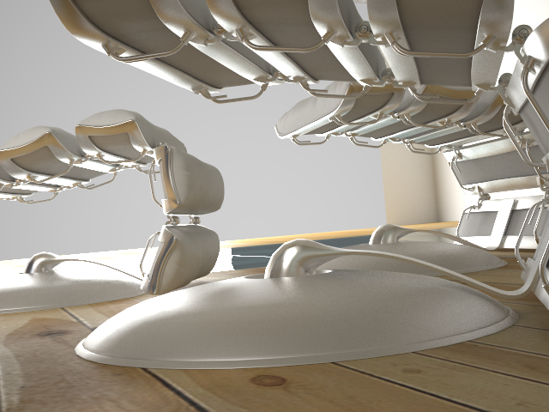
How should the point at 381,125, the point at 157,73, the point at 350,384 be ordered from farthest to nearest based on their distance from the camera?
the point at 381,125, the point at 157,73, the point at 350,384

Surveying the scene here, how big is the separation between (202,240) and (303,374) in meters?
1.07

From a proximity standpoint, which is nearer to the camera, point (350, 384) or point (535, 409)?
point (535, 409)

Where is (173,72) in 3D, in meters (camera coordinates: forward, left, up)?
(1.03, 0.14, 0.18)

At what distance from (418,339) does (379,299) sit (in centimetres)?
7

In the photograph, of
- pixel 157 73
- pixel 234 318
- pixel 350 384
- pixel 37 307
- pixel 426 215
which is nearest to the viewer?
pixel 350 384

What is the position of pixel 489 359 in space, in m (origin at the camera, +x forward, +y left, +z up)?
(0.66, -0.19, -0.13)

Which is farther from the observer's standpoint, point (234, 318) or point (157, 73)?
point (157, 73)

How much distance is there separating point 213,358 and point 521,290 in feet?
1.31

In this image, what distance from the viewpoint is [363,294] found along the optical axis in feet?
2.68

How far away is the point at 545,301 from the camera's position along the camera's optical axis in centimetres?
77

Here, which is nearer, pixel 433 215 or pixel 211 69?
pixel 211 69

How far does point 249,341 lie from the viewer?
2.42 feet

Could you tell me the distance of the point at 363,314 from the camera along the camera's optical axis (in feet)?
2.52

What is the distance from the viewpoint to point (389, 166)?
8.36 metres

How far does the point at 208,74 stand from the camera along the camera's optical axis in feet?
3.57

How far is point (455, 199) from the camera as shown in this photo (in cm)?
821

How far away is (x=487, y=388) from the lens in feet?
1.83

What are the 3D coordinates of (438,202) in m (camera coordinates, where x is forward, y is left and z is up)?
(8.51, -1.82, 0.04)

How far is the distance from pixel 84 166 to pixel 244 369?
1090 millimetres

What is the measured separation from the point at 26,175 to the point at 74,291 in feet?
0.86

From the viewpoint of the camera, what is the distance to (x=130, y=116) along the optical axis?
148 cm

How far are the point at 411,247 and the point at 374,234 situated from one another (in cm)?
14
